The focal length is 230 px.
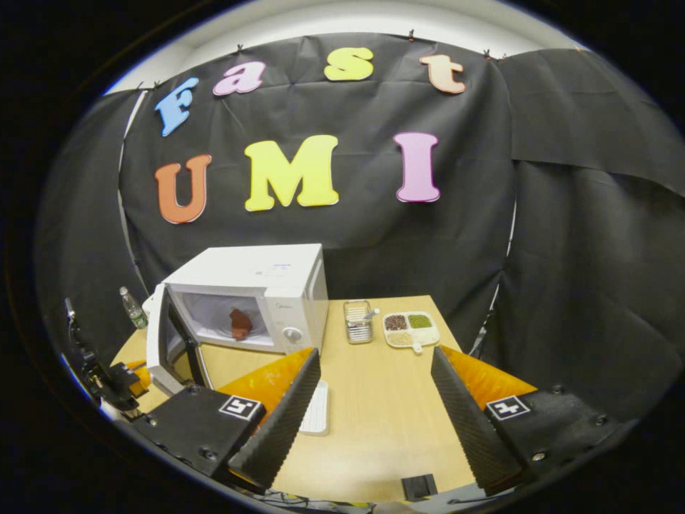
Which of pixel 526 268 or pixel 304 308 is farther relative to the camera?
pixel 526 268

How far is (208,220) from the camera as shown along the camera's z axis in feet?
2.50

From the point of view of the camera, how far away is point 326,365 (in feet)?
1.70

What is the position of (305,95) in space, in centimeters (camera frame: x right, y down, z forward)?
(-16.7, -69.8, 65.7)

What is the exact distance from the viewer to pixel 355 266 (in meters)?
0.89

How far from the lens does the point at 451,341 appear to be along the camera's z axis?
0.54 m

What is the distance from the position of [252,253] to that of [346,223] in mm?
358

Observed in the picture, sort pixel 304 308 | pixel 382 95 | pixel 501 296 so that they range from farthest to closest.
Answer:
pixel 501 296
pixel 382 95
pixel 304 308

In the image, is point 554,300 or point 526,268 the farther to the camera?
point 526,268

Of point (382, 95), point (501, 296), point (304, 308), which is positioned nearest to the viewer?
point (304, 308)

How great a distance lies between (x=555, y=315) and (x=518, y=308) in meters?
0.23

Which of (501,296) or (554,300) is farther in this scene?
(501,296)

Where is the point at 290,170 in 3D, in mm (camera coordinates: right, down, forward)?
(-197, -355, 773)

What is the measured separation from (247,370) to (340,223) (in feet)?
2.06

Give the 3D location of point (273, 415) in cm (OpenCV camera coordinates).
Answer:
(-3.1, 7.1, 6.8)

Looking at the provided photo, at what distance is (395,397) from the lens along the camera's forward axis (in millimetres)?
396

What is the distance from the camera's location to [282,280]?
0.49 m

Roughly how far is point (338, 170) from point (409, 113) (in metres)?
0.38

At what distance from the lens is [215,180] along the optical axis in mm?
725

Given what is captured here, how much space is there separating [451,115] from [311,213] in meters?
0.70

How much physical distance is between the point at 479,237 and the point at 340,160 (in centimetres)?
66.1

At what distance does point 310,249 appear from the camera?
2.187ft

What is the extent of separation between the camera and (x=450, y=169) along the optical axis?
744 mm
